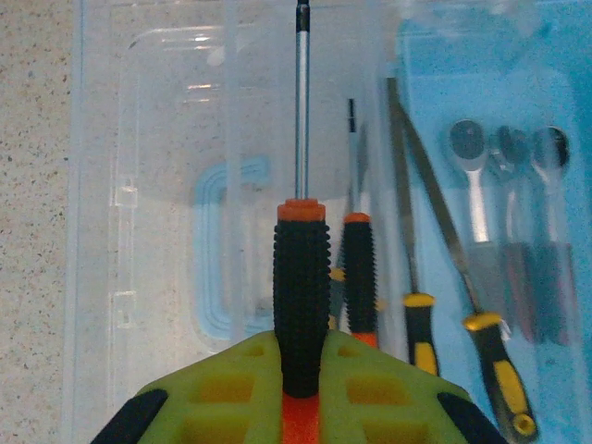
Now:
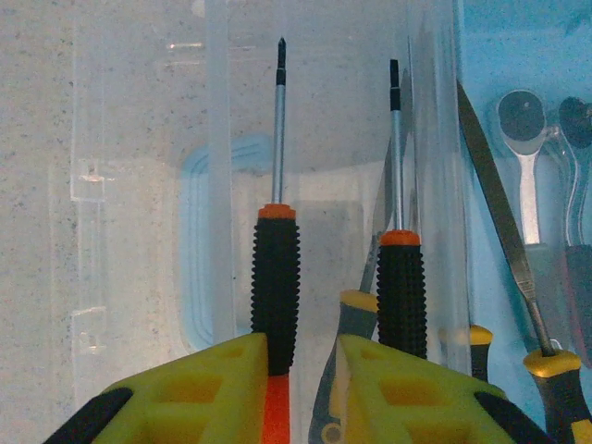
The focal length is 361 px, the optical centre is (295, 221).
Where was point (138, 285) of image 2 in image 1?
[157, 280]
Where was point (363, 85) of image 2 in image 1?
[342, 117]
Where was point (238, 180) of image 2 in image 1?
[241, 193]
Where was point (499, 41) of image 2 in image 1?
[447, 82]
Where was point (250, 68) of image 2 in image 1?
[251, 104]
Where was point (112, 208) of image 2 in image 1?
[136, 217]
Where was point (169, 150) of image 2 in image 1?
[185, 169]
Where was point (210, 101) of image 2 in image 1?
[219, 130]
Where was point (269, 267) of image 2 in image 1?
moved
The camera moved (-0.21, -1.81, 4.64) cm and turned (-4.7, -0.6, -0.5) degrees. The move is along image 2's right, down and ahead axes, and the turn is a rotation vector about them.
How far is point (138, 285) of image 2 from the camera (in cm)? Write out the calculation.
Match in image 1: (157, 280)
Lens distortion: small
Corrected for the turn = (157, 280) rotated by (4.7, 0.6, 0.5) degrees = (162, 249)
Shift in y = 249 - 285 = -36 px
Pixels from centre = 249 - 221 = 28 px
Depth = (focal length · move down - pixels from centre · move ahead) / shift = (361 · (-1.81) - 28 · 4.64) / (-36) = (-653.41 - 129.92) / (-36) = -783.33 / (-36) = 21.8 cm
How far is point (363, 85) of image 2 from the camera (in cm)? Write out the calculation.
Match in image 1: (342, 117)
Lens distortion: small
Corrected for the turn = (342, 117) rotated by (4.7, 0.6, 0.5) degrees = (348, 84)
Shift in x = 348 - 363 = -15 px
Pixels from centre = 348 - 295 = 53 px
Depth = (focal length · move right - pixels from centre · move ahead) / shift = (361 · (-0.21) - 53 · 4.64) / (-15) = (-75.81 - 245.92) / (-15) = -321.73 / (-15) = 21.4 cm
